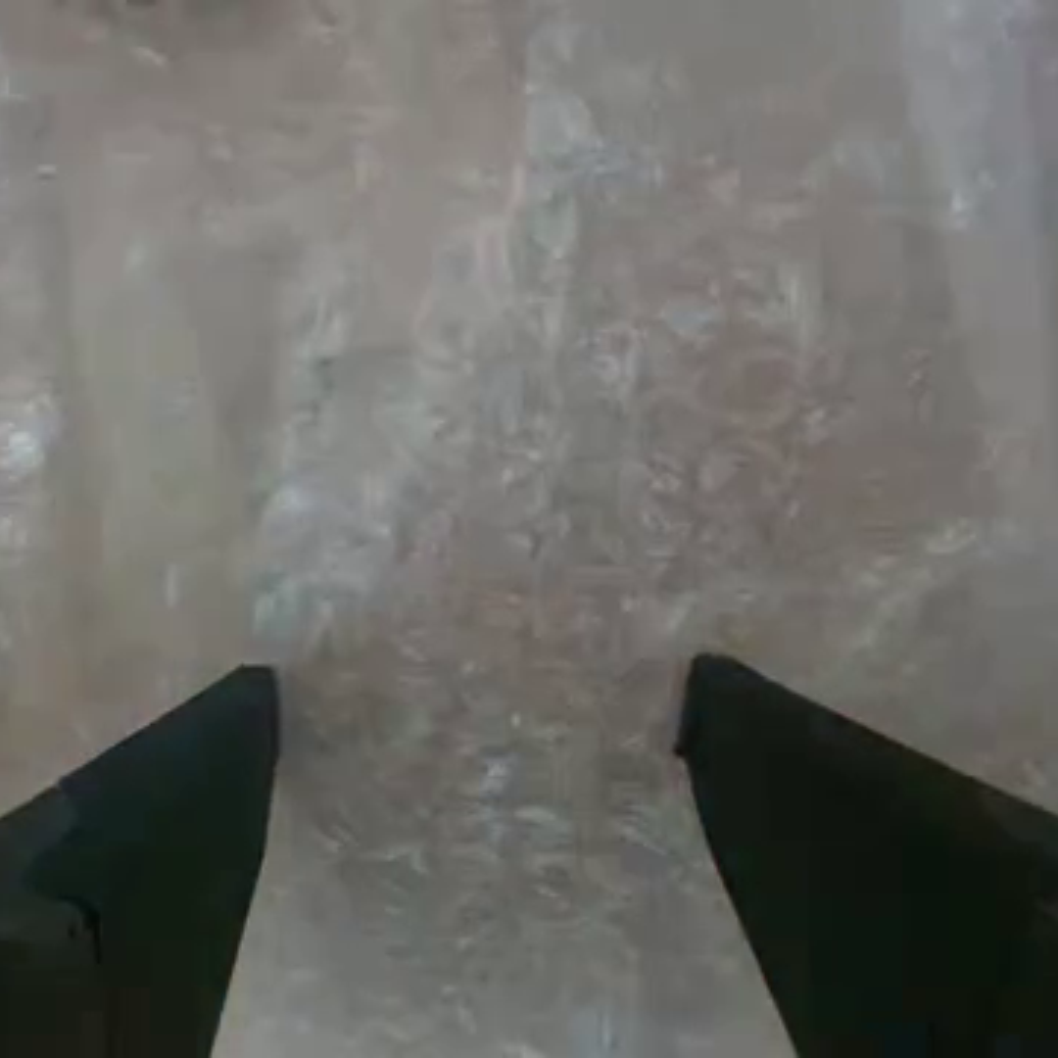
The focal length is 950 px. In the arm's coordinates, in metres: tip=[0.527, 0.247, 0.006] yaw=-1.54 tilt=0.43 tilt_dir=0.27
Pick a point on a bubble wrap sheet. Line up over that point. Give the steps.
Bubble wrap sheet: at (459, 354)
Going straight down, the gripper lands at: (480, 692)
Gap right in the picture ≈ -0.002 m
Gap up in the picture ≈ 0.040 m
Picture right, in the arm's axes = (cos(yaw), sin(yaw)) = (cos(-1.54), sin(-1.54)) = (0.031, -1.000)
Picture up, in the arm's axes = (-sin(yaw), cos(yaw)) = (1.000, 0.031)
Move = gap right * picture right + gap up * picture up = -0.002 * (0.031, -1.000) + 0.040 * (1.000, 0.031) = (0.040, 0.003) m
Goal = tip + move = (0.527, 0.247) + (0.040, 0.003) = (0.567, 0.250) m
Distance to move = sqrt(0.040^2 + 0.003^2) = 0.040 m
Lined up before the move (within 0.02 m)? 0.040 >= 0.02, so no
